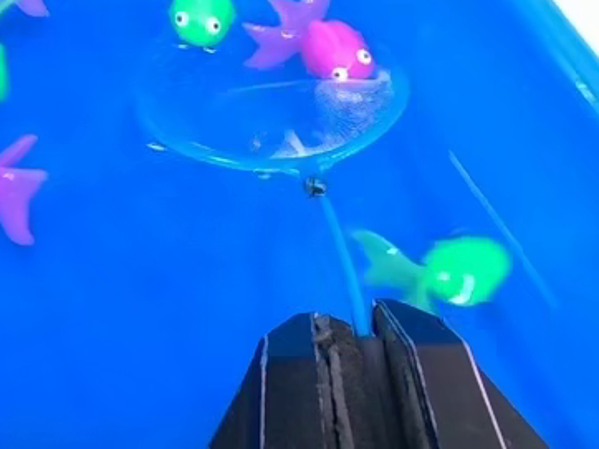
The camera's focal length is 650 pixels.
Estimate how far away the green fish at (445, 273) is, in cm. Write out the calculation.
Physical size ≈ 3.4 cm
Edges: (367, 269), (504, 277)
Size in the image = sqrt((504 - 367)^2 + (277 - 269)^2) = 137 px
Distance = focal length * physical size / size in the image = 650 * 3.4 / 137 = 16.1 cm
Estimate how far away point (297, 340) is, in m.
0.079
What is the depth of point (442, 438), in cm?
6.3
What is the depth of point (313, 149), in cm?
17.7
